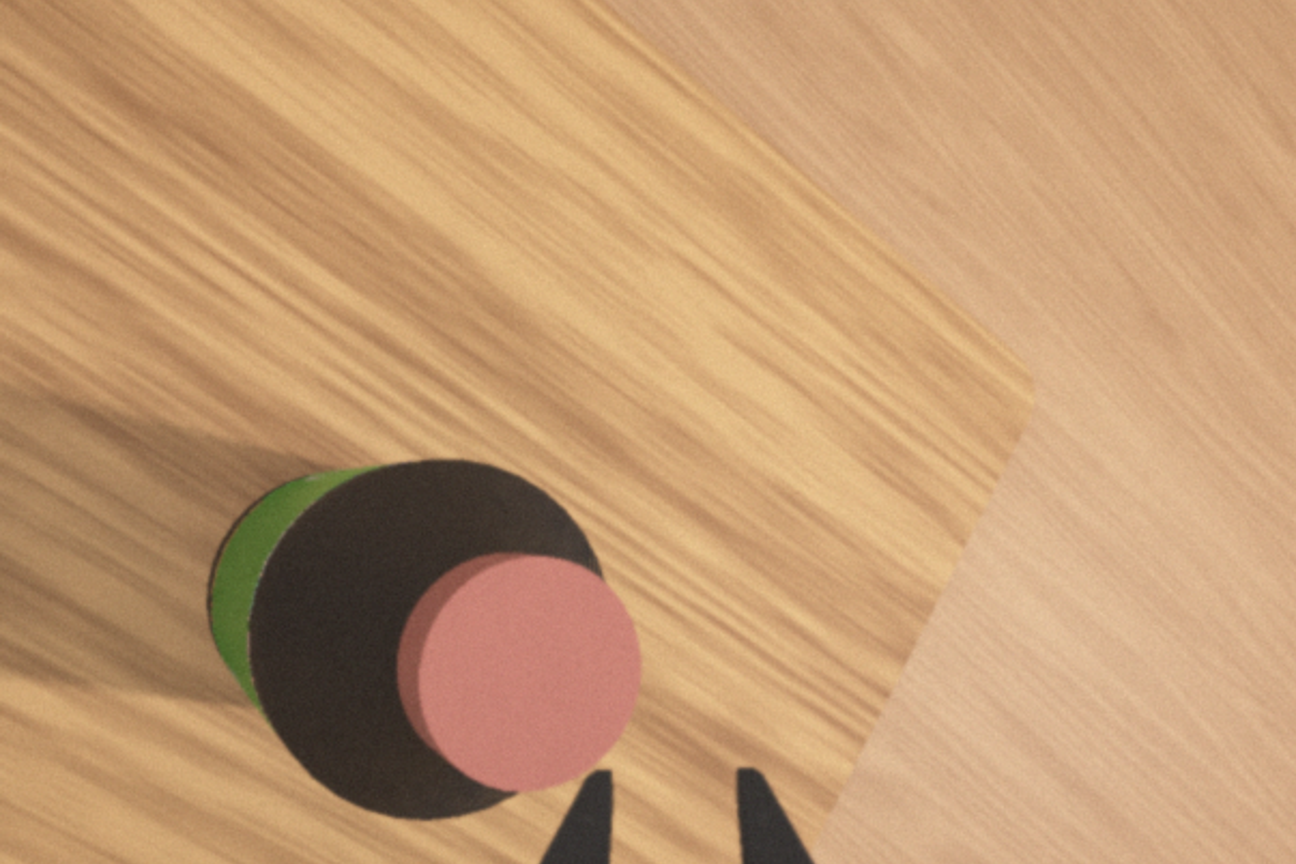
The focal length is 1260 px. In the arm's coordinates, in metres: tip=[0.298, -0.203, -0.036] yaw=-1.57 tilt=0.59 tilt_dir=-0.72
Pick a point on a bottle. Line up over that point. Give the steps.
Bottle: pixel (452, 648)
Going straight down, the gripper lands at: (513, 704)
Offset right in the image ≈ -0.007 m
Offset up in the image ≈ 0.008 m
Image right, in the arm's axes = (cos(yaw), sin(yaw)) = (cos(-1.57), sin(-1.57)) = (0.001, -1.000)
Image up, in the arm's axes = (-sin(yaw), cos(yaw)) = (1.000, 0.001)
Move = offset right × image right + offset up × image up = -0.007 × (0.001, -1.000) + 0.008 × (1.000, 0.001) = (0.008, 0.007) m
Goal = tip + move = (0.298, -0.203) + (0.008, 0.007) = (0.306, -0.196) m
Distance to move = √(0.008² + 0.007²) = 0.011 m
Lined up before the move (within 0.02 m)? 0.011 < 0.02, so yes
